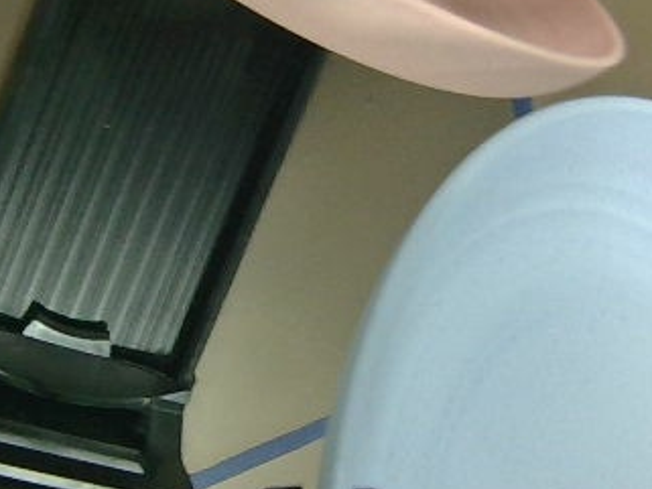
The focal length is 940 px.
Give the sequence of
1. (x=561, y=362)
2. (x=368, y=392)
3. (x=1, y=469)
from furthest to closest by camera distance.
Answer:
1. (x=1, y=469)
2. (x=561, y=362)
3. (x=368, y=392)

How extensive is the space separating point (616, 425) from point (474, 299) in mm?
48

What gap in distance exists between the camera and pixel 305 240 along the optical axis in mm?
431

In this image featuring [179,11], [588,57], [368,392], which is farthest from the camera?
[179,11]

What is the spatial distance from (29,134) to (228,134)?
0.08 metres

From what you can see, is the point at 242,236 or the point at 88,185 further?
the point at 242,236

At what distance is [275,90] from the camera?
1.289ft

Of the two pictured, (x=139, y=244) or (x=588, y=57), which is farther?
(x=139, y=244)

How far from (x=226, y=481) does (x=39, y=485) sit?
0.12 meters

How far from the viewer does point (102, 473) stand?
0.37 m

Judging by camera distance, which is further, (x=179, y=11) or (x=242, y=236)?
(x=242, y=236)

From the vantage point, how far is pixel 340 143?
0.42 m

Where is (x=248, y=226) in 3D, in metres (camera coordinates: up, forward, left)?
(0.008, 0.404, 0.033)

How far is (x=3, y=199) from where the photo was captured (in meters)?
0.36

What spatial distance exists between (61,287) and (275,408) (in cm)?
12.3

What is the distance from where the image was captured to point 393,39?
0.24m

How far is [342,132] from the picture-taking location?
0.42m

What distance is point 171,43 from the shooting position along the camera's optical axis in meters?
0.37

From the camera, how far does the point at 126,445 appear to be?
38.2 cm

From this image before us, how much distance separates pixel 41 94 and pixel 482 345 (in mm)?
230

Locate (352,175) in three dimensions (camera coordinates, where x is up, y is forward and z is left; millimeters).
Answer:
(32, 431, -12)

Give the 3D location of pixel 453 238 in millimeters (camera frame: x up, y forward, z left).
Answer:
(1, 185, -25)

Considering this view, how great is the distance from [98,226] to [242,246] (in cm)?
6.3
